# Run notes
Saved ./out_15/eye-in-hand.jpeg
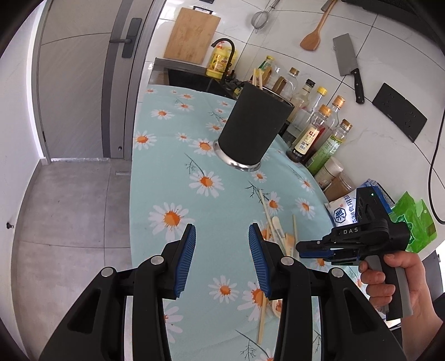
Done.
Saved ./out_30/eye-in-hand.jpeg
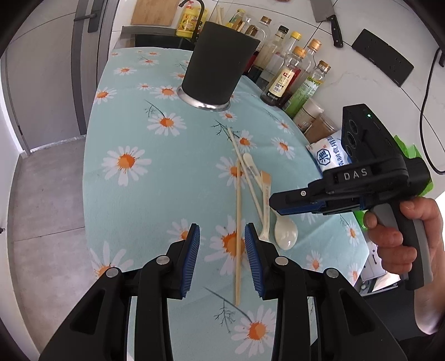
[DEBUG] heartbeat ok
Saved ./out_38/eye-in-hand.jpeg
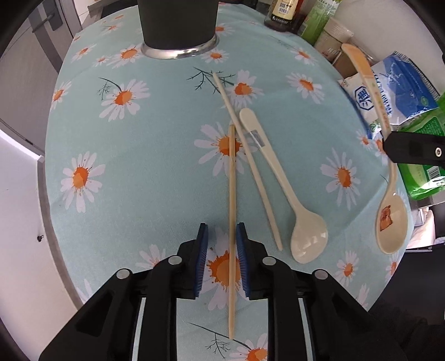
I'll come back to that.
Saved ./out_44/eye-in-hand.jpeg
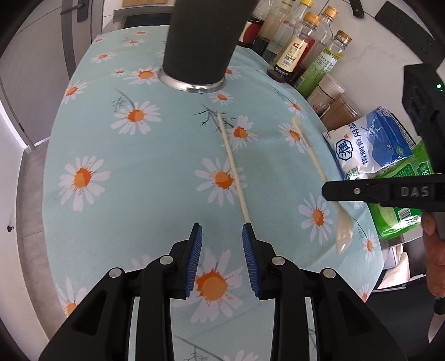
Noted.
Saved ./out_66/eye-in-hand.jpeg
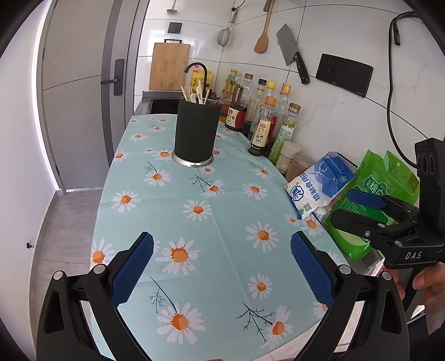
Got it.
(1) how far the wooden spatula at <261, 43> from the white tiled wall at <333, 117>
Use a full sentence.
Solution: The distance separating the wooden spatula at <261, 43> and the white tiled wall at <333, 117> is roughly 0.502 m.
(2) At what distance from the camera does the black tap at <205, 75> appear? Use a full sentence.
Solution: The z-distance from the camera to the black tap at <205, 75> is 0.945 m.
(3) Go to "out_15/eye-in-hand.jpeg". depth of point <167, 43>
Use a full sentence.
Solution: The distance between the lens and point <167, 43> is 0.731 m.
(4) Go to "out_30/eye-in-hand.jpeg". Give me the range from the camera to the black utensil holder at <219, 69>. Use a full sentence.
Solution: The black utensil holder at <219, 69> appears at a camera distance of 0.244 m.
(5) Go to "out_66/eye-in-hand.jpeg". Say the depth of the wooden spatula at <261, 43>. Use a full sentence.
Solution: The distance between the lens and the wooden spatula at <261, 43> is 0.553 m.
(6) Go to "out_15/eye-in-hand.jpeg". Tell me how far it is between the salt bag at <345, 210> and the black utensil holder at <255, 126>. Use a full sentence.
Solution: Measured in 3D, the distance from the salt bag at <345, 210> to the black utensil holder at <255, 126> is 0.302 m.
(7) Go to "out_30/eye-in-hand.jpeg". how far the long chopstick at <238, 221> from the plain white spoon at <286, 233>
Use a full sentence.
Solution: The actual distance between the long chopstick at <238, 221> and the plain white spoon at <286, 233> is close to 0.062 m.
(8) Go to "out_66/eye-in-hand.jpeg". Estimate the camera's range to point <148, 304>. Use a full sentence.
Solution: As far as I can tell, point <148, 304> is 0.171 m from the camera.
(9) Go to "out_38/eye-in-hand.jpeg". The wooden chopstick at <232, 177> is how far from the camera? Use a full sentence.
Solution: Looking through the camera, the wooden chopstick at <232, 177> is about 0.140 m away.
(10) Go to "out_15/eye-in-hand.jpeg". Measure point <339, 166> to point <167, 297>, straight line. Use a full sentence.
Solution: The straight-line distance between point <339, 166> and point <167, 297> is 0.489 m.
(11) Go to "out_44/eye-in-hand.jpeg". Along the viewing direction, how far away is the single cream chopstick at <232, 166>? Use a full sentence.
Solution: The distance between the lens and the single cream chopstick at <232, 166> is 0.184 m.
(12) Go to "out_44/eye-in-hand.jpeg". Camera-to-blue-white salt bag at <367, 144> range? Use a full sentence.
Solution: The depth of the blue-white salt bag at <367, 144> is 0.229 m.
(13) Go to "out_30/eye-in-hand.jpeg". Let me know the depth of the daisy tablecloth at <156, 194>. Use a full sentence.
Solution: The depth of the daisy tablecloth at <156, 194> is 0.178 m.
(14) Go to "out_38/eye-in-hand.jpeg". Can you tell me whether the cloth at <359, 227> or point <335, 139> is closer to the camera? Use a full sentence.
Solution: In the depth comparison of the cloth at <359, 227> and point <335, 139>, the closer one is the cloth at <359, 227>.
